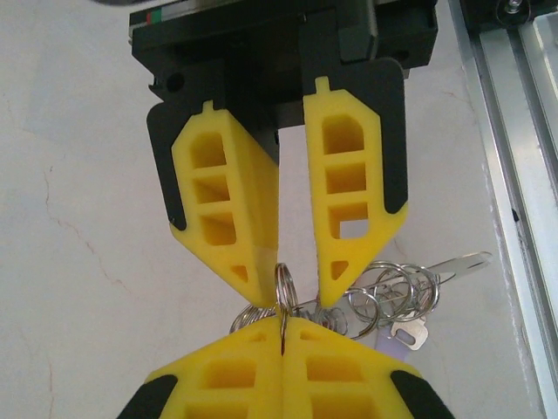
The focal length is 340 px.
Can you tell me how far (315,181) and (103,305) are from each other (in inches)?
12.97

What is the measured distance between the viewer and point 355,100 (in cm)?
8.9

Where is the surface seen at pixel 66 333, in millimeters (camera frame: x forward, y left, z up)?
(347, 217, -127)

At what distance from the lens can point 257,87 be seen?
0.12 m

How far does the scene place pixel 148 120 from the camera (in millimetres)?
104

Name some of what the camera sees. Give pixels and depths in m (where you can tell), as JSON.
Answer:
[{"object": "thin grey metal wire keyring", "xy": [281, 283]}, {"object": "pale-headed key", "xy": [407, 331], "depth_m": 0.254}]

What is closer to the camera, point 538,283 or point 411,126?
point 538,283

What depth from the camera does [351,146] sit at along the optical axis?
102 millimetres

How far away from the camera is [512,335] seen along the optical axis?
0.23 m

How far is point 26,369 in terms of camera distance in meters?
0.35

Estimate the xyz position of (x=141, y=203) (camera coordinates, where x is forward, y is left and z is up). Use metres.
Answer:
(0.366, 0.148, 0.006)

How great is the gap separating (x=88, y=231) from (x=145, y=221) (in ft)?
0.25

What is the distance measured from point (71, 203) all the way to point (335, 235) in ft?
1.30

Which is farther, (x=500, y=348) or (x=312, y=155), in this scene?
(x=500, y=348)

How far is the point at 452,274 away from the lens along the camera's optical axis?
0.842 feet

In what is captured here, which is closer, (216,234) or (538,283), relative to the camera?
(216,234)

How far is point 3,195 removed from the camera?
1.439ft

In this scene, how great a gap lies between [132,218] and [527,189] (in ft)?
1.19
